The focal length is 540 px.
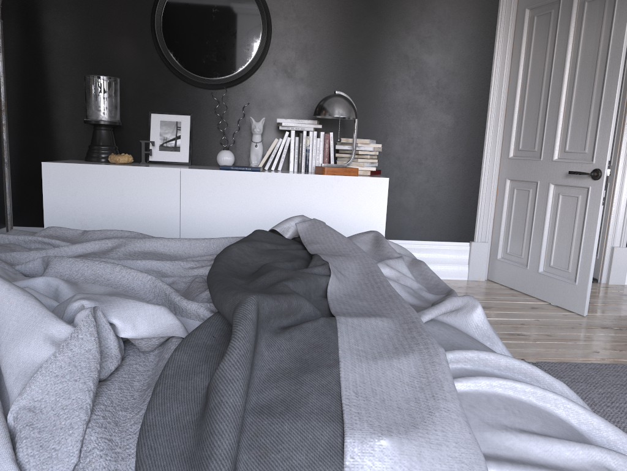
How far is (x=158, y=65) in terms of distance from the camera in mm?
4241

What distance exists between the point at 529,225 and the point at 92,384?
159 inches

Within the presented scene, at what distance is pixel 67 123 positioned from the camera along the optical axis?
4264mm

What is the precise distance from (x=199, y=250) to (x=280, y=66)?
8.97 feet

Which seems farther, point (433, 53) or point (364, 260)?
point (433, 53)

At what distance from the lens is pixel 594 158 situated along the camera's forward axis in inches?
146

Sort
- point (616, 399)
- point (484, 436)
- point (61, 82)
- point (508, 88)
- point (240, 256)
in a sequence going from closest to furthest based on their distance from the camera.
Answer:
point (484, 436), point (240, 256), point (616, 399), point (61, 82), point (508, 88)

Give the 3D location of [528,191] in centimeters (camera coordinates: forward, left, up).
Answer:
(433, -172, 44)

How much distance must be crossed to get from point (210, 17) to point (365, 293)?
340 centimetres

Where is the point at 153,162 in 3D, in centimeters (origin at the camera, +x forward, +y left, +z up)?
(426, 125, 65)

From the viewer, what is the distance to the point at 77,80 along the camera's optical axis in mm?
4212

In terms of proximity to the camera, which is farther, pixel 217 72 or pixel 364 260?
pixel 217 72

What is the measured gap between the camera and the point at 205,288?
56.8 inches

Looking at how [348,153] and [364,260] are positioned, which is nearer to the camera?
[364,260]

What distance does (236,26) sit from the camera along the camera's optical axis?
4.21 metres

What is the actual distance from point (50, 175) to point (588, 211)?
3.70 meters

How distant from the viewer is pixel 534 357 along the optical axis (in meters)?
2.99

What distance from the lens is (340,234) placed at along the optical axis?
6.87ft

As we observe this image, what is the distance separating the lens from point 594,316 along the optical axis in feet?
12.6

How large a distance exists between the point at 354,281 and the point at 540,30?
138 inches

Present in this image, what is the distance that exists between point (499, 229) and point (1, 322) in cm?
427

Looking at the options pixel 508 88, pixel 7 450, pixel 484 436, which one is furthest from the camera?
pixel 508 88

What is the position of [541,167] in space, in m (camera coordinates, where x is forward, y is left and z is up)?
(4.16, -1.75, 0.61)
